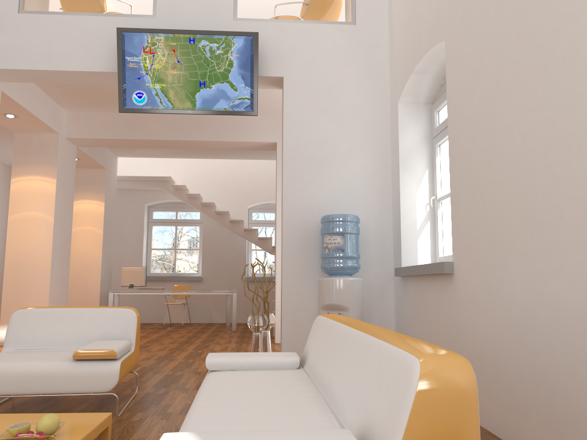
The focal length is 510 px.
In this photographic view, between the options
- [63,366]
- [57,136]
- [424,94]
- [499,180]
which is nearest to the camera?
[499,180]

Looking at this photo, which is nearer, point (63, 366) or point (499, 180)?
point (499, 180)

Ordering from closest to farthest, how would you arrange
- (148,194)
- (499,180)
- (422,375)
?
1. (422,375)
2. (499,180)
3. (148,194)

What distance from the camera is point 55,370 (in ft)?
10.2

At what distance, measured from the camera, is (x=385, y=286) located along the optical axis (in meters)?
5.09

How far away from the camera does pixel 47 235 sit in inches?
282

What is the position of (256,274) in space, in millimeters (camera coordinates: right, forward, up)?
(-852, 11708, -1248)

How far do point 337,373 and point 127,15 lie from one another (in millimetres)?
4672

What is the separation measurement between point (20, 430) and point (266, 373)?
1.16 m

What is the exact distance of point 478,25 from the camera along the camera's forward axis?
315 cm

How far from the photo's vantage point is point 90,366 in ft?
10.4

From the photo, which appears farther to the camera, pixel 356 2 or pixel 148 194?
pixel 148 194

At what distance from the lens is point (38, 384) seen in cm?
309

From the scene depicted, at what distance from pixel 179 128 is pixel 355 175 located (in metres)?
3.52

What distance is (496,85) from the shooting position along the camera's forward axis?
2.89 metres

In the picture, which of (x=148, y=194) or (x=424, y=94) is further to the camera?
(x=148, y=194)

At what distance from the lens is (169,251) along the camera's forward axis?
13398mm

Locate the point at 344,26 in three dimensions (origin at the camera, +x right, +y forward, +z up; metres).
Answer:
(0.55, 5.42, 2.07)

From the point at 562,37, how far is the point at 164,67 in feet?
12.5

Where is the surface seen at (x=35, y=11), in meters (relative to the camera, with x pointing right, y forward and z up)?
(-2.66, 5.24, 2.15)

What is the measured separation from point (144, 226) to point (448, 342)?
356 inches

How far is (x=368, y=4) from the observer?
5463 mm

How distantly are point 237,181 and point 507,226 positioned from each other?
9244 mm
